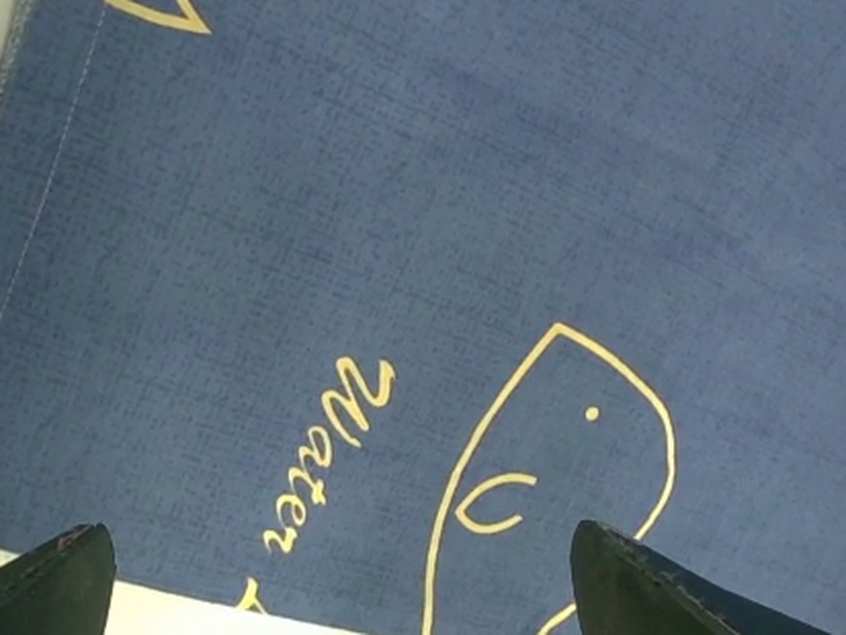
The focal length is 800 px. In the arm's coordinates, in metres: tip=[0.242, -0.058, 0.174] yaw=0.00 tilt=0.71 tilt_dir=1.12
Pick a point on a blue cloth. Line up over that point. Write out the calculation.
Blue cloth: at (367, 269)
Where the gripper would land: (194, 398)
Error right in the picture ≈ 0.066 m
Error up in the picture ≈ 0.044 m
Picture right, in the arm's axes = (cos(yaw), sin(yaw)) = (cos(0.00), sin(0.00)) = (1.000, 0.000)
Picture up, in the arm's axes = (-sin(yaw), cos(yaw)) = (0.000, 1.000)
Move = error right × picture right + error up × picture up = 0.066 × (1.000, 0.000) + 0.044 × (0.000, 1.000) = (0.066, 0.044) m
Goal = tip + move = (0.242, -0.058) + (0.066, 0.044) = (0.308, -0.014) m
Distance to move = √(0.066² + 0.044²) = 0.079 m
Lined up before moving (within 0.02 m)? 0.079 ≥ 0.02, so no
